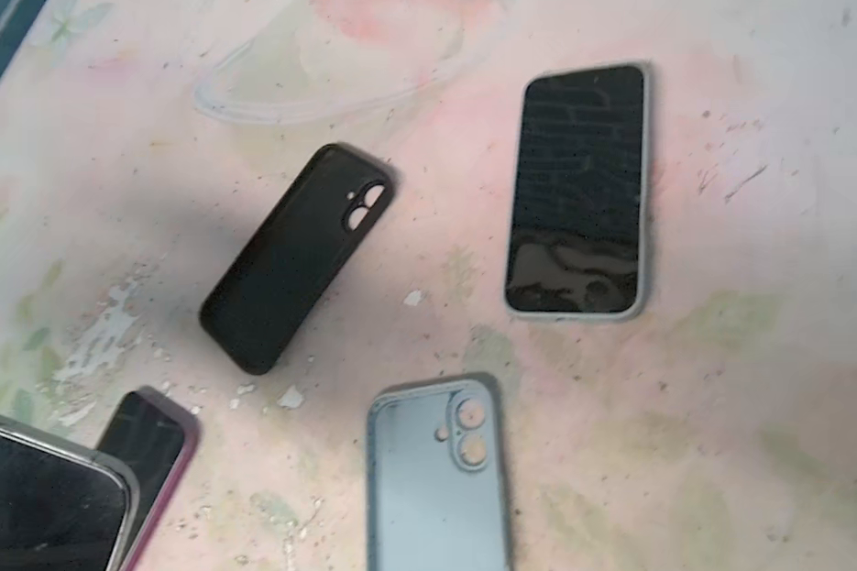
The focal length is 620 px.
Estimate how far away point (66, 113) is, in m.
0.60
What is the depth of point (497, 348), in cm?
34.4
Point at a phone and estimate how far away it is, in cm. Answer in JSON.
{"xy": [575, 260], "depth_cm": 33.4}
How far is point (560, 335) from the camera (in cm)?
33.3
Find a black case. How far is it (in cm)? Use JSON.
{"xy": [257, 306], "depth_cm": 41.2}
